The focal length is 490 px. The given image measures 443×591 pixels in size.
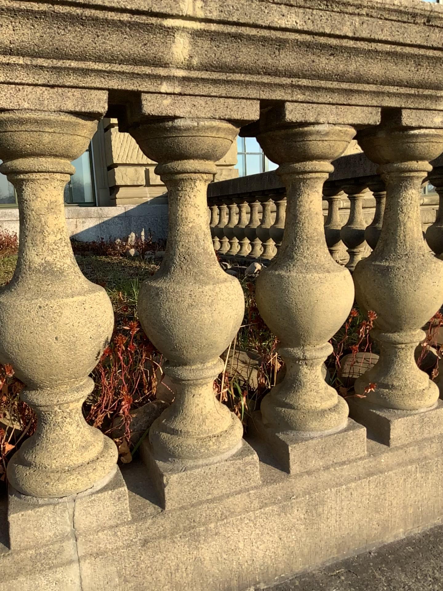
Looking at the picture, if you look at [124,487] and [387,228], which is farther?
[387,228]

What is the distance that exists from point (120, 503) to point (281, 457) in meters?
0.35

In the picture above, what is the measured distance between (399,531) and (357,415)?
0.84 ft

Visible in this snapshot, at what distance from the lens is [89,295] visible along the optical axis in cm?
80

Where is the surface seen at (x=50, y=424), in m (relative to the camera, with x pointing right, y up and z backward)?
(-0.29, -0.23, -0.83)

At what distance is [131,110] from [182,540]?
74cm

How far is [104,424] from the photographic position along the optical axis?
1086 millimetres

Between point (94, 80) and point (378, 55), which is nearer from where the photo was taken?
point (94, 80)

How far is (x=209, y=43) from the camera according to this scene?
2.42 ft

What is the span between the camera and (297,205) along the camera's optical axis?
0.97m

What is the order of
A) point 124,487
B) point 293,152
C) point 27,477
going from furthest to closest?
point 293,152
point 124,487
point 27,477

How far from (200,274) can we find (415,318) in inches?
20.1

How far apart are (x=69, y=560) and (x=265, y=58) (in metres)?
0.87

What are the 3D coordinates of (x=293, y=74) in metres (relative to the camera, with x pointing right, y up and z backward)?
(0.12, 0.36, -0.81)

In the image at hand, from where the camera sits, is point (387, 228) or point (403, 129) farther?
point (387, 228)

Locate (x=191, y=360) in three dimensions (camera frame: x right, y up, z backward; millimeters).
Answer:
(-53, -130, -897)

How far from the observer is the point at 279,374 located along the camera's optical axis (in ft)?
3.57

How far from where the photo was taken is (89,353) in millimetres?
811

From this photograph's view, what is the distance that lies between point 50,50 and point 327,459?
0.88 meters

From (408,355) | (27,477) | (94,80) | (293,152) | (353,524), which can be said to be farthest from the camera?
(408,355)

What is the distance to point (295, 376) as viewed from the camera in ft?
3.40

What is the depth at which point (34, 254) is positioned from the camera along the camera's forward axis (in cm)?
79

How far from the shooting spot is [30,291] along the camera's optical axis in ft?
2.54
